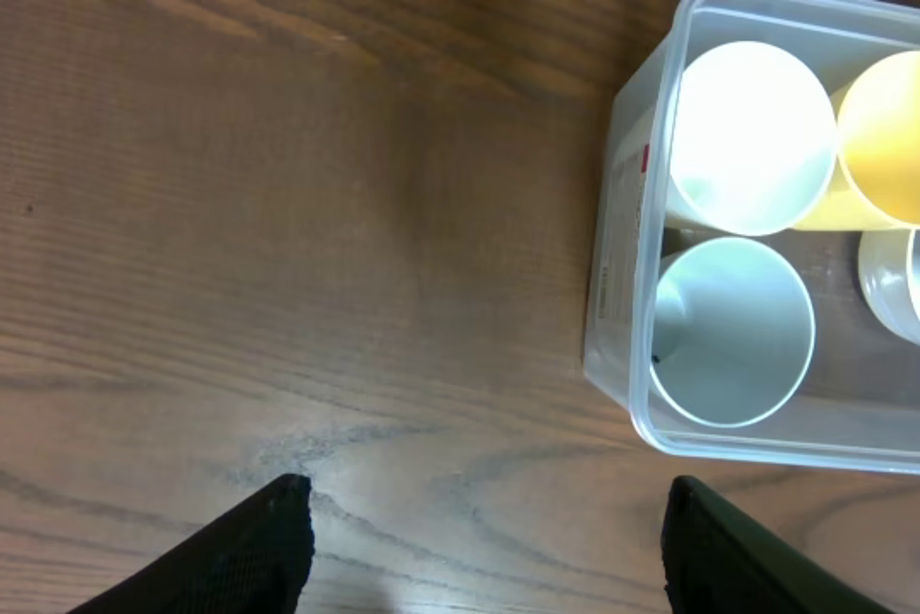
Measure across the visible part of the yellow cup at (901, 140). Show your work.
Physical size ≈ 7.3 cm
Endpoints: (901, 53), (901, 228)
Size in pixels = 228 − 53 = 175 px
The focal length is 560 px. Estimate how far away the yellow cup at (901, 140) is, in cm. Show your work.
Depth = focal length × physical size / size in pixels = 560 × 7.3 / 175 = 23.4 cm
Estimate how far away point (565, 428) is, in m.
0.308
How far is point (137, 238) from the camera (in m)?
0.272
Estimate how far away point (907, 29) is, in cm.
22.6
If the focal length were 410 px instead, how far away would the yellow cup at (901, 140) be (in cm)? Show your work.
Depth = focal length × physical size / size in pixels = 410 × 7.3 / 175 = 17.1 cm
